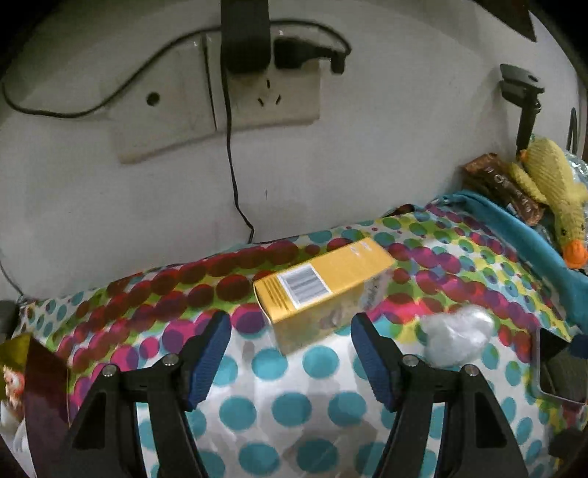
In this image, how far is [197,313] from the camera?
17.3cm

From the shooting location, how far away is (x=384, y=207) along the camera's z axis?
25.7 cm

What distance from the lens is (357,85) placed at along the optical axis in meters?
0.152

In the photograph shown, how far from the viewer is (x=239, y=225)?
0.709ft

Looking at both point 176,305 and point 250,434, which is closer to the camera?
point 250,434

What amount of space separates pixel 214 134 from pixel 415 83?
8.10 inches

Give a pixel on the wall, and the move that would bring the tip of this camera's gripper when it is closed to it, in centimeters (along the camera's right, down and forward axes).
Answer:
(367, 147), offset (7.7, -14.0, 6.7)

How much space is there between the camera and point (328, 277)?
0.128 m

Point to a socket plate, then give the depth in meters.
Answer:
(220,95), 0.130 meters

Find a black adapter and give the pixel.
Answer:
(247, 32)

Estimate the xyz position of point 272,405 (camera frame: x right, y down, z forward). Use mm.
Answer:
(-11, 95, 119)

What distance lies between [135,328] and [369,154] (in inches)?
10.97

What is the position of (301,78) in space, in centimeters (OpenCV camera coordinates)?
(0.9, -13.6, 13.6)

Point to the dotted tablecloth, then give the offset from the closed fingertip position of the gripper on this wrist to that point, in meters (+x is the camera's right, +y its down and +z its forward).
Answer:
(279, 386), offset (-0.007, 0.051, -0.002)

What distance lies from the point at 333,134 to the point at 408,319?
0.557 feet

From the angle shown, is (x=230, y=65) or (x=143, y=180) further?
(x=143, y=180)

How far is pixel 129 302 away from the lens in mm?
181

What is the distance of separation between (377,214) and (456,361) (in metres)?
0.195

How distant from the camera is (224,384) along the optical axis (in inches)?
5.11

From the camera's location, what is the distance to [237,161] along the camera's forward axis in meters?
0.174

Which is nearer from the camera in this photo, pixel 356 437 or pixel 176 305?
pixel 356 437

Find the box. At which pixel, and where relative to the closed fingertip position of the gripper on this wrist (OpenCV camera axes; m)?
(323, 290), offset (0.019, -0.015, -0.008)
